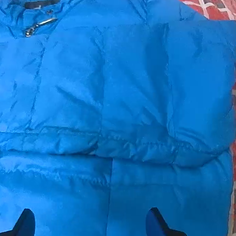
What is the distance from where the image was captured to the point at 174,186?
16.1cm

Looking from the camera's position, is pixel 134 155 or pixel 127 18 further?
pixel 127 18

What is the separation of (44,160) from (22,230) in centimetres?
9.3

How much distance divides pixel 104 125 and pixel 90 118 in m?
0.014

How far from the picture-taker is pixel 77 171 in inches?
6.61

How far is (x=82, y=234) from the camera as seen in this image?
0.476ft

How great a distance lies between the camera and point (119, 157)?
0.172 meters

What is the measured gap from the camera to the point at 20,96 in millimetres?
201

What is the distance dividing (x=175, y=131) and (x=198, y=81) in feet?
0.169

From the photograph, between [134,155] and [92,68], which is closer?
[134,155]

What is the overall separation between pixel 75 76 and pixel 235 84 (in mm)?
176

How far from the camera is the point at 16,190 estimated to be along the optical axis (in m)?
0.163

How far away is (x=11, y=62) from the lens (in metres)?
0.225

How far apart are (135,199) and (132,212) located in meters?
0.010

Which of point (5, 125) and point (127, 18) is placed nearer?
point (5, 125)

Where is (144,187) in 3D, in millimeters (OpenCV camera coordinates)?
(22, 54, 161)

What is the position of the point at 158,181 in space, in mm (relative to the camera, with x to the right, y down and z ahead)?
(33, 50, 163)

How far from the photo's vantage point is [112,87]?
200 millimetres

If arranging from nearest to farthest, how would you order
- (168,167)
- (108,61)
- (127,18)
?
(168,167)
(108,61)
(127,18)

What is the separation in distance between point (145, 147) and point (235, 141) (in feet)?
0.324

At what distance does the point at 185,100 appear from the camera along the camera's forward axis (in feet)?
0.606

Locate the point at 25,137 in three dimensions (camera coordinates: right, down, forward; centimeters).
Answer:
(-8.4, 1.7, 18.0)

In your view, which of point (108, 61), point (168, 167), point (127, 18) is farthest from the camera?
point (127, 18)
